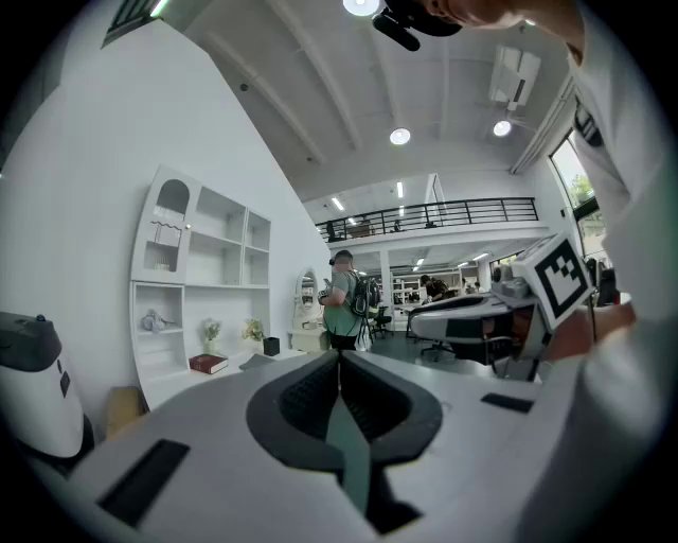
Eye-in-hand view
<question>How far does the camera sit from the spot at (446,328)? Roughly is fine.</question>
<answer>Close to 0.14 m.</answer>
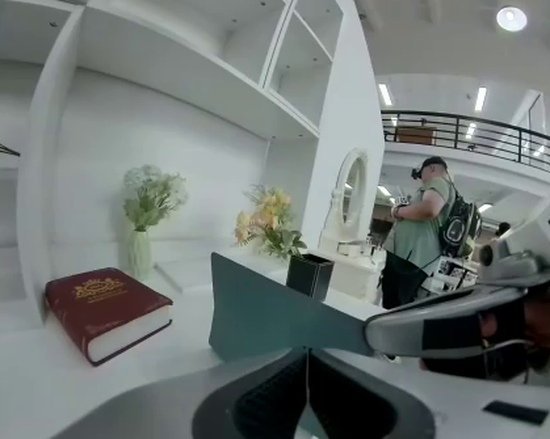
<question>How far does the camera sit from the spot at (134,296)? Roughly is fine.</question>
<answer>Close to 0.30 m.</answer>
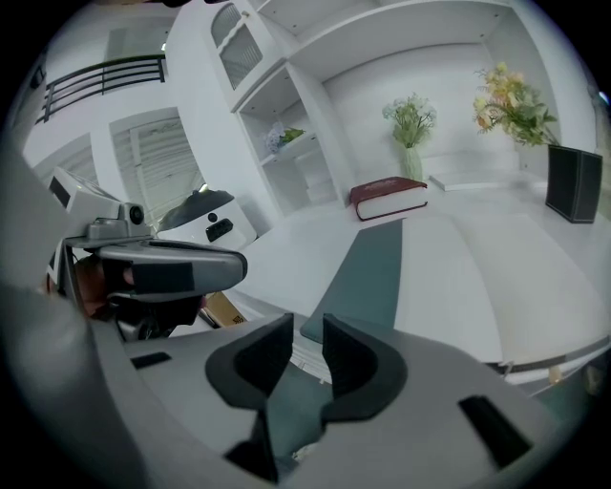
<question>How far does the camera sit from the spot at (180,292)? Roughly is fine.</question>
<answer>Close to 0.07 m.</answer>
